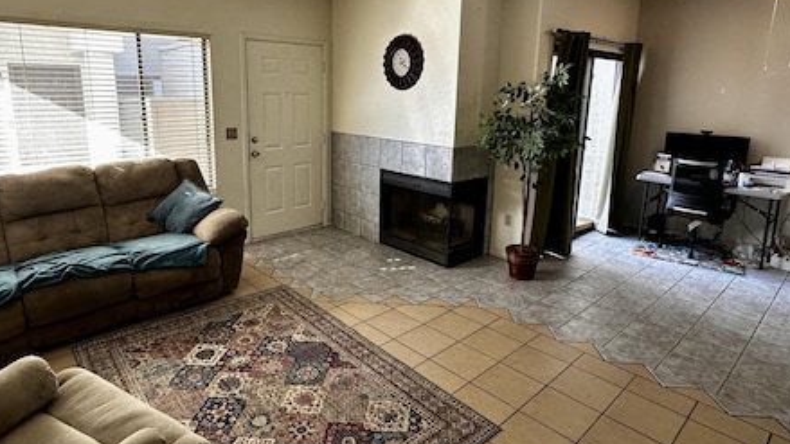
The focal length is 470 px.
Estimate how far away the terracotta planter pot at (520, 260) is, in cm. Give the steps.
Edge pixels: (522, 244), (522, 281)
Real span ≈ 29.4 cm
Apparent span = 281 − 244 = 37 px
Distance from the camera = focal length × real span / apparent span = 470 × 29.4 / 37 = 373.5 cm
